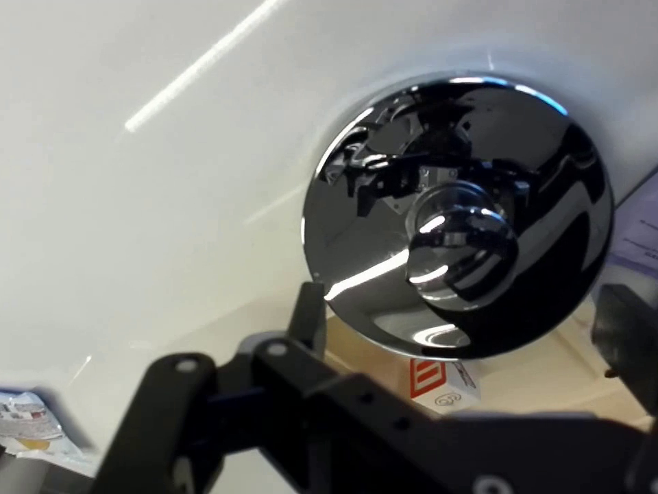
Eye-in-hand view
Query: In terms of depth, which comes first from the camera: the spot at pixel [522, 429] or the spot at pixel [449, 75]?
Result: The spot at pixel [522, 429].
Query: Under 0.3 meters from the camera, the spot at pixel [477, 250]? Return a boolean.
Result: True
Query: Which is farther from the spot the photo was taken from, the spot at pixel [201, 254] or the spot at pixel [623, 180]?
Result: The spot at pixel [201, 254].
